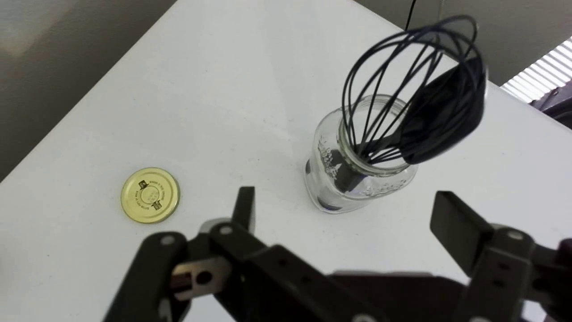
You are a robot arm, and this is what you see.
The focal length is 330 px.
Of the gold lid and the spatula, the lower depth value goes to the spatula.
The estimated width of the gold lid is 6.6 cm.
